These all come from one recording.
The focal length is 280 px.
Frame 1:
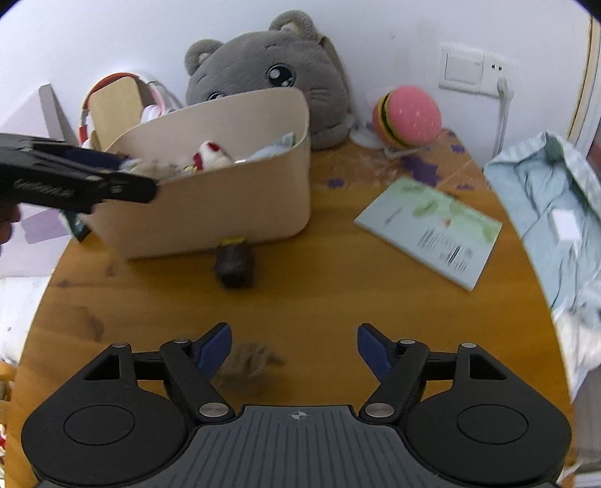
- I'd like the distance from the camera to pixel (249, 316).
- approx. 26.1 centimetres
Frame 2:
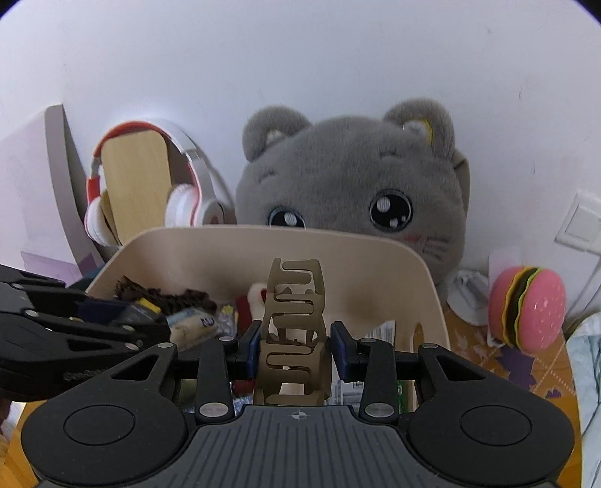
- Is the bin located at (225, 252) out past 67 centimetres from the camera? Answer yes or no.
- no
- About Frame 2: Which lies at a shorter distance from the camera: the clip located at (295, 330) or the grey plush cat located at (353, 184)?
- the clip
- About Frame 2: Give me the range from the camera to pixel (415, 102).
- approx. 22.0 centimetres
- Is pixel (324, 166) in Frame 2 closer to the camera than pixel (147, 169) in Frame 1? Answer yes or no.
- yes
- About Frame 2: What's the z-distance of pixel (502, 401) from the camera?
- approx. 5.0 centimetres
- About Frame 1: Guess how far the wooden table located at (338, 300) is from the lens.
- approx. 25.8 centimetres
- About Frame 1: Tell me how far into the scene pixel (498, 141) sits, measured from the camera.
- approx. 42.7 centimetres
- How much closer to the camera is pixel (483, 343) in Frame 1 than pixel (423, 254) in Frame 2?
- 6.6 centimetres
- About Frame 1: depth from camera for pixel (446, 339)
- approx. 21.5 centimetres
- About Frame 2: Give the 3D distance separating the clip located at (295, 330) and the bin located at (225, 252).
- approx. 17.9 centimetres
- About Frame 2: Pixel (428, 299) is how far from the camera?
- approx. 19.8 centimetres
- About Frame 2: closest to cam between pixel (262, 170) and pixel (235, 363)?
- pixel (235, 363)
